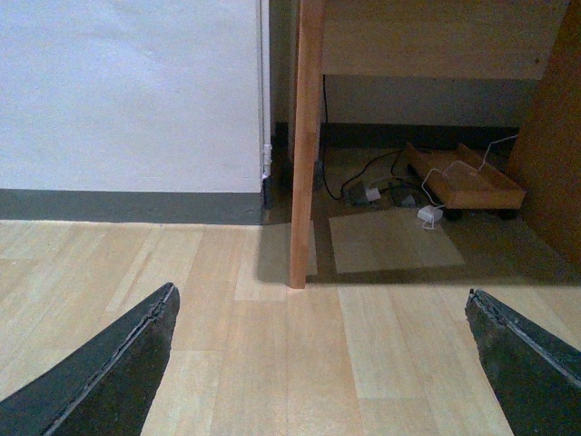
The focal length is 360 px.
The camera is separated from point (352, 317) by 0.79m.
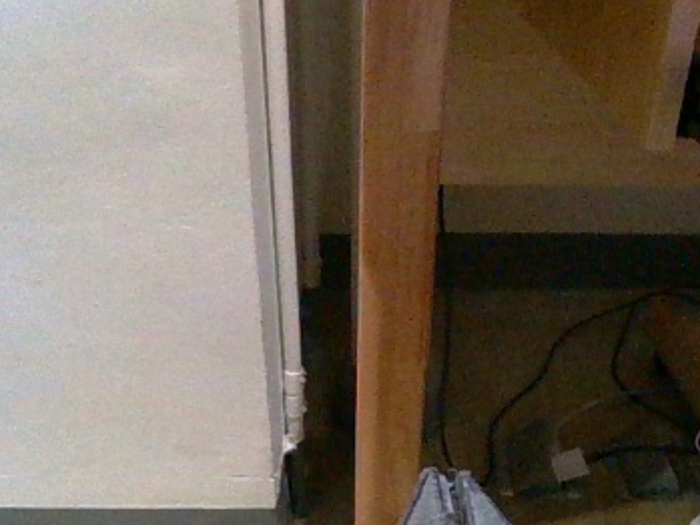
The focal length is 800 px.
The camera is separated from point (382, 51) by 0.36m.
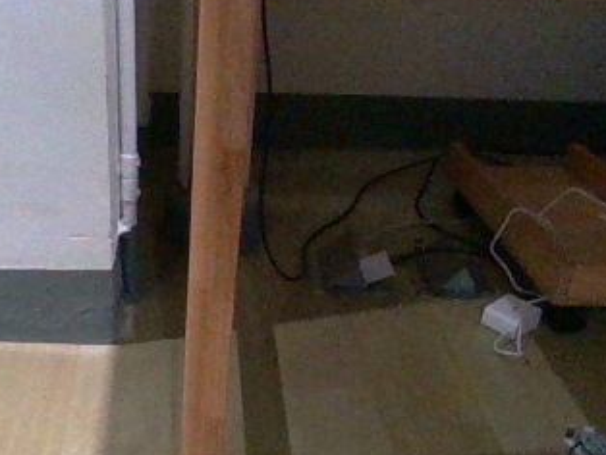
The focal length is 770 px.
The camera is separated from point (220, 290) by 0.61m.
